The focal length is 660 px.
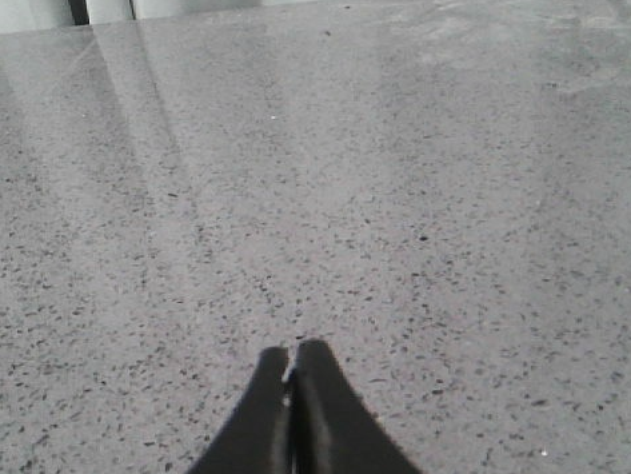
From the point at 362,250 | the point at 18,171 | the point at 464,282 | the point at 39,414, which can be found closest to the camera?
the point at 39,414

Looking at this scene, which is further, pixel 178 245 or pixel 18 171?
pixel 18 171

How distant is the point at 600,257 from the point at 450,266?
0.054 metres

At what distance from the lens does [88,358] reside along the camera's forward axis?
8.83 inches

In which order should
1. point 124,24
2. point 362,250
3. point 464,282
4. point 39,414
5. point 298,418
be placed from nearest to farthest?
point 298,418 < point 39,414 < point 464,282 < point 362,250 < point 124,24

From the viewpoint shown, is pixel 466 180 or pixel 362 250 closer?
pixel 362 250

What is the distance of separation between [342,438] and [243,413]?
0.047 feet

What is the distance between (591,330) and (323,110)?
221 mm

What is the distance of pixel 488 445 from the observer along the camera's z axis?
18.2 cm

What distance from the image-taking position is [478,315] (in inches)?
8.86

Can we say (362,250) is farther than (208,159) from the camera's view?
No

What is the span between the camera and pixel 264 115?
0.392 meters

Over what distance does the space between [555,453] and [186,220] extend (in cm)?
18.1

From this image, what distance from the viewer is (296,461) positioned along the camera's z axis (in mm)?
94

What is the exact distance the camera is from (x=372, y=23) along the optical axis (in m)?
0.531

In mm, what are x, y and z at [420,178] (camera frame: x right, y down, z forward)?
(49, -28, 309)

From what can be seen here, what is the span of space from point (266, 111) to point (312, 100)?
0.100 feet

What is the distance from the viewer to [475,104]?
0.374m

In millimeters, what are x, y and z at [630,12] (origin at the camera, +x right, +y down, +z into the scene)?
(228, -163, 483)

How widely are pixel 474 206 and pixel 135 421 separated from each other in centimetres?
16.4

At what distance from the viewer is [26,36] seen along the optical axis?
60.2 cm

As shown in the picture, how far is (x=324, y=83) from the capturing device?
16.84 inches

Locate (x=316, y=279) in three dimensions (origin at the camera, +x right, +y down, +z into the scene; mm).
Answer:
(0, 16, 250)
